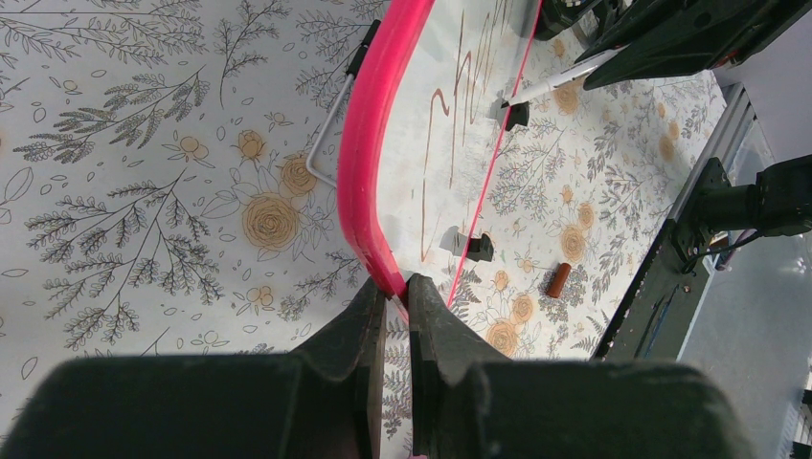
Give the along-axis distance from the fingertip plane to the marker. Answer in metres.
0.187 m

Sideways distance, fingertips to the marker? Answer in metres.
right: 0.123 m

